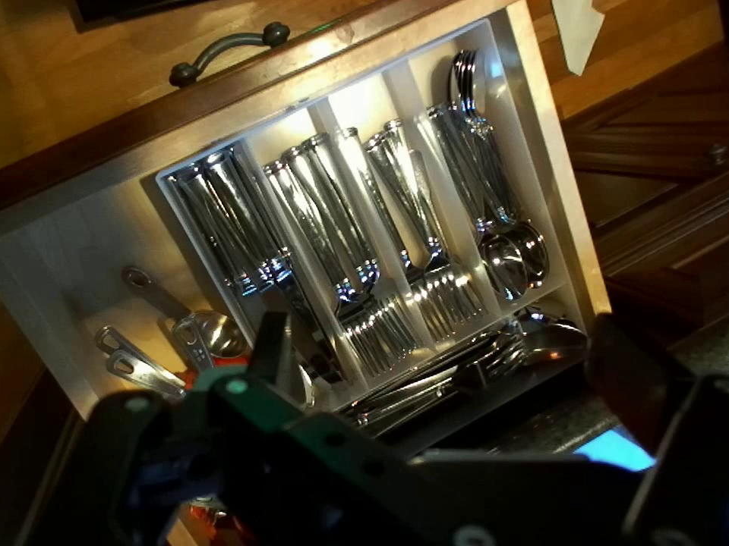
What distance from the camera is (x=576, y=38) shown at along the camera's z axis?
4.357 feet

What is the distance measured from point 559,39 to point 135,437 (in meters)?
1.45

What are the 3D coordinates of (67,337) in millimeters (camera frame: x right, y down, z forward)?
(-227, 49, 413)

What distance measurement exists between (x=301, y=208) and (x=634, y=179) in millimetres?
597

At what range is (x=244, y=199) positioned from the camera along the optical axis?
0.45 m

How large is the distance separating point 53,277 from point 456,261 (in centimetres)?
34.4

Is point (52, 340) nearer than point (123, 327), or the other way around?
point (52, 340)

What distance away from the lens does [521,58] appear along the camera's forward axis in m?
0.44

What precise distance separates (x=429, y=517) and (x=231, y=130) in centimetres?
37.5

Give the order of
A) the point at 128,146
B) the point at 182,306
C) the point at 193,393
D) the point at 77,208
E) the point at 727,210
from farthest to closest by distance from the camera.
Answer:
the point at 727,210 → the point at 182,306 → the point at 77,208 → the point at 128,146 → the point at 193,393

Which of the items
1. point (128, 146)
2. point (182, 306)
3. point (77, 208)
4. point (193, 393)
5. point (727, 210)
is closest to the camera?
point (193, 393)

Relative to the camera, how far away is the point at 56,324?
40.8cm

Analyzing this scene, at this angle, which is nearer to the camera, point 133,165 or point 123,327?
point 133,165

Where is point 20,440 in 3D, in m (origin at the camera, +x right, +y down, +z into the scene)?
(-0.309, 0.151, 0.483)

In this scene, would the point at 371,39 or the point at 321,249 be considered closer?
the point at 371,39

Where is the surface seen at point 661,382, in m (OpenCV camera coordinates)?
(0.067, 0.025, 0.130)

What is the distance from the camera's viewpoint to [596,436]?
0.48 meters

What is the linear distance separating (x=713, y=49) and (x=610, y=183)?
79.0 centimetres

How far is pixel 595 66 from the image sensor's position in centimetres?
138.3

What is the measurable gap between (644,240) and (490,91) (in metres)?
0.32

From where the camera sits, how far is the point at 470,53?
1.513 feet

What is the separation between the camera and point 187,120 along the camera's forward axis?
1.288 ft

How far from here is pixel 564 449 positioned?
1.551 feet
